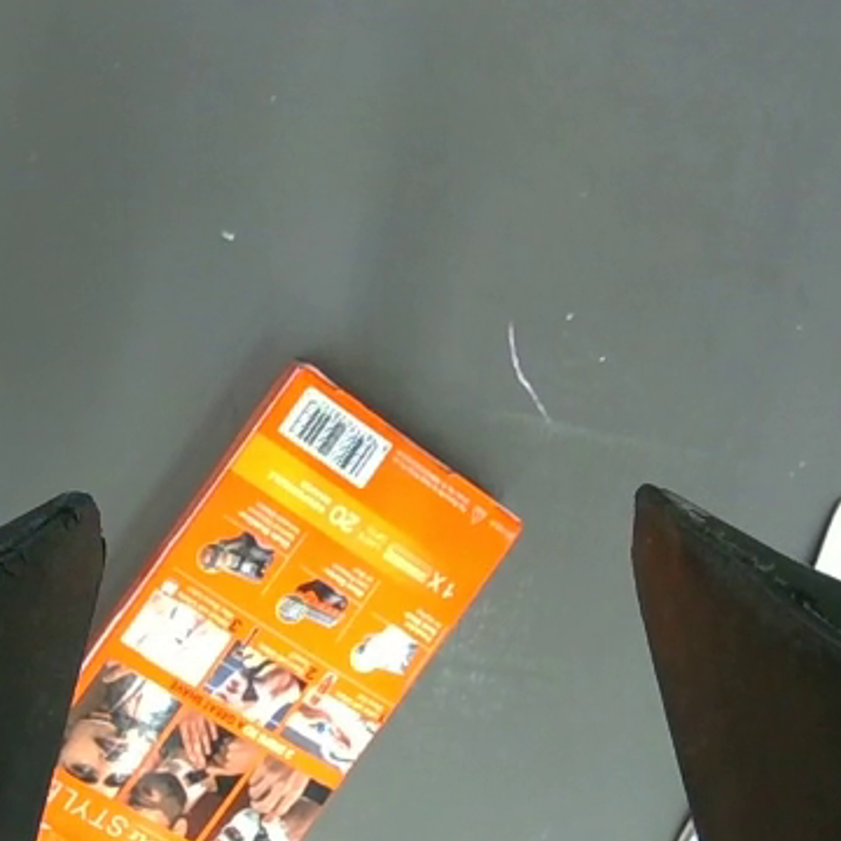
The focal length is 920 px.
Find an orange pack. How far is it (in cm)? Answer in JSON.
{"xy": [332, 552], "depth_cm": 30.8}
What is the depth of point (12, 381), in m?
0.305
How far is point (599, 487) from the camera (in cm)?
35.5
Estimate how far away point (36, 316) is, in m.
0.304
